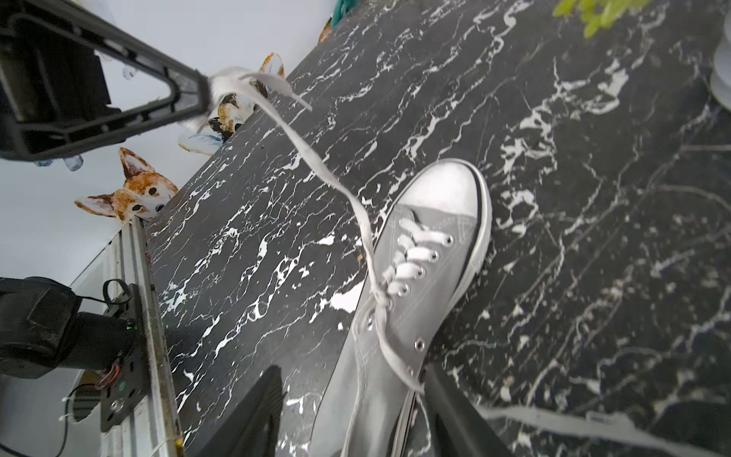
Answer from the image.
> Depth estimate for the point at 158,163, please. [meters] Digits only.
0.554
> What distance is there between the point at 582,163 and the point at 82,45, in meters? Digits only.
0.339
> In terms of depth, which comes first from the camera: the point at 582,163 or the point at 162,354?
point at 582,163
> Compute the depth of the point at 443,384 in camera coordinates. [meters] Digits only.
0.084
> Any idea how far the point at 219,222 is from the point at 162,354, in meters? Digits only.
0.186
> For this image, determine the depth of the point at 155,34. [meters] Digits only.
0.467
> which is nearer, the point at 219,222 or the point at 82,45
point at 82,45
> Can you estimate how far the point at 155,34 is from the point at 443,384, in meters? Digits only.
0.669
